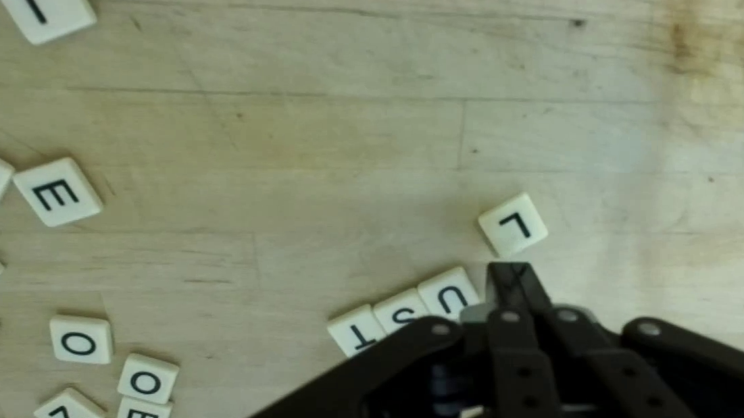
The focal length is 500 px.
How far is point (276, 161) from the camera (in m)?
0.158
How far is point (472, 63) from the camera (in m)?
0.148
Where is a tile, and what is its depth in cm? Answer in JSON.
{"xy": [81, 336], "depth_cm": 17.9}
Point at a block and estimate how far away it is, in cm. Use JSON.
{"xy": [57, 191], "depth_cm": 15.3}
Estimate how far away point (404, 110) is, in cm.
15.3
